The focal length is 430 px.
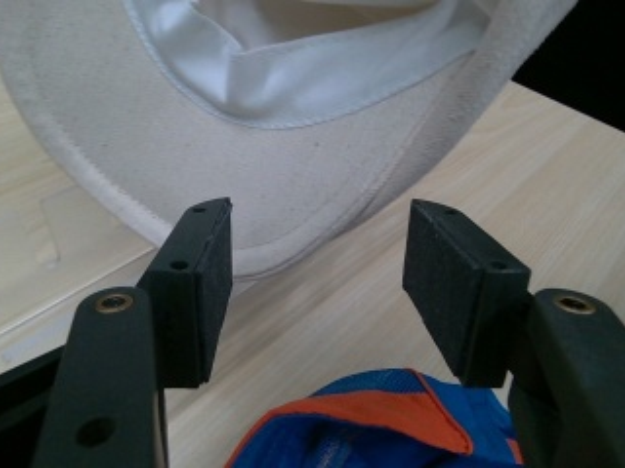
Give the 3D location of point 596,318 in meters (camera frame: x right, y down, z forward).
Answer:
(0.047, 0.014, 0.072)

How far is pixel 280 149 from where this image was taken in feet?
0.509

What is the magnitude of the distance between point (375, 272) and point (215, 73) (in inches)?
6.08

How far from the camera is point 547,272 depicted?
0.281 m

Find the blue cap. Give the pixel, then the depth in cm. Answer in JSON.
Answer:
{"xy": [377, 429], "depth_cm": 16.8}

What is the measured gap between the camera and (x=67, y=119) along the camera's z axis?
0.164 metres

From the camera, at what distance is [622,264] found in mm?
294

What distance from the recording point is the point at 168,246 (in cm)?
8.7

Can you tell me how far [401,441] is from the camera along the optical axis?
0.167 meters

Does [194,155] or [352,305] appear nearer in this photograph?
[194,155]

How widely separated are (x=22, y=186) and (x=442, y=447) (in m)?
0.292

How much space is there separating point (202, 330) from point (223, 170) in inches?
3.72

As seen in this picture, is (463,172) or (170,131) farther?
(463,172)

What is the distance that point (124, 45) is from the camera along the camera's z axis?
0.160 m

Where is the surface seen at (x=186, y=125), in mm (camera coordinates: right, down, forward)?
(-51, -43, 167)

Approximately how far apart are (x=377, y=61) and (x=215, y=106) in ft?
0.210

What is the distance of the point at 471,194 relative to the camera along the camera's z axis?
324mm

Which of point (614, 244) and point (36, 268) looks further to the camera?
point (614, 244)
